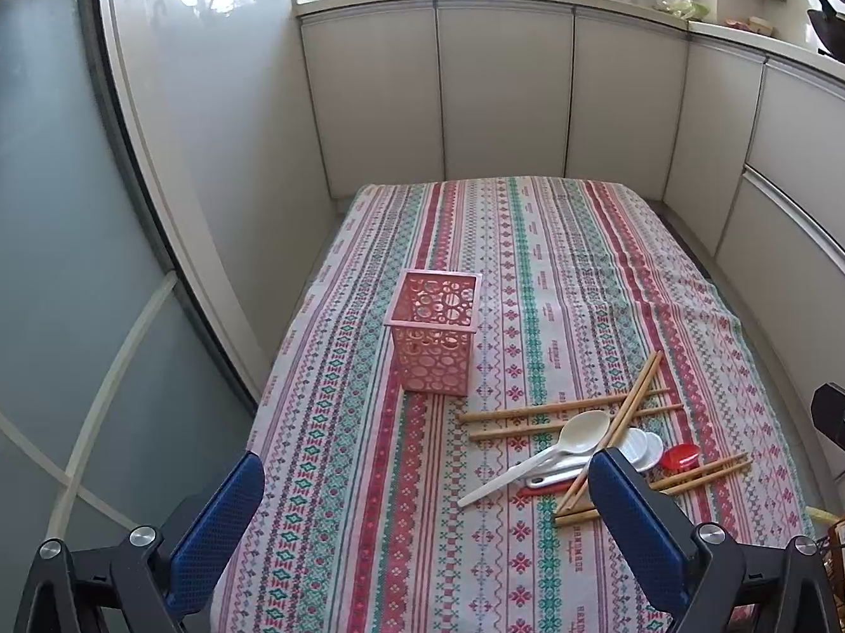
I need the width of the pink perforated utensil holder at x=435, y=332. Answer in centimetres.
About 7.3 centimetres
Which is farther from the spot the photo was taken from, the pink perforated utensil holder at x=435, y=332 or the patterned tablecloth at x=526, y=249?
The patterned tablecloth
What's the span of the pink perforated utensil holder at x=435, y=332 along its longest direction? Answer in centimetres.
About 12.1 centimetres
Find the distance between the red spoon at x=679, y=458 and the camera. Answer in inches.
About 12.3 inches
